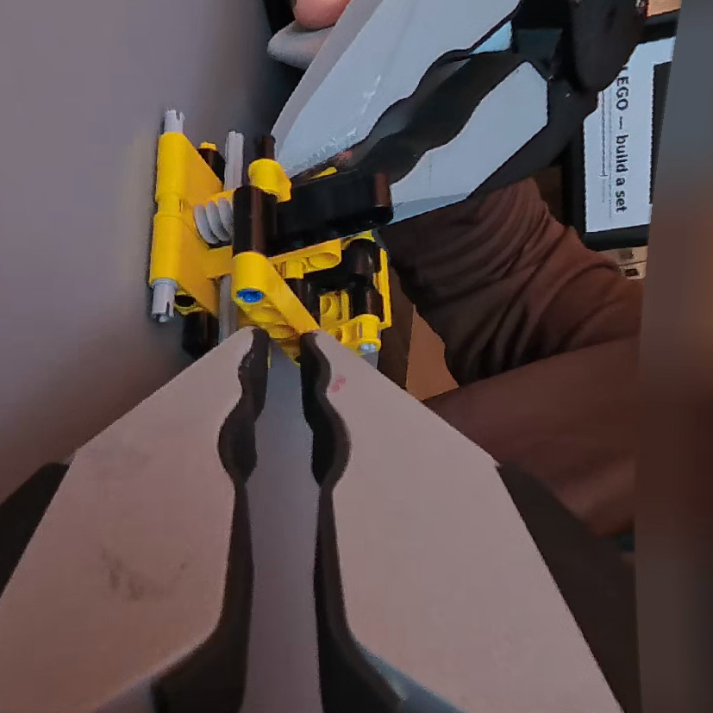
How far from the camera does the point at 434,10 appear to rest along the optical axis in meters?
0.17

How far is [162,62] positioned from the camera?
0.18 m

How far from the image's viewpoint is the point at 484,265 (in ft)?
1.44

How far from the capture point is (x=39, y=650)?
0.07 metres
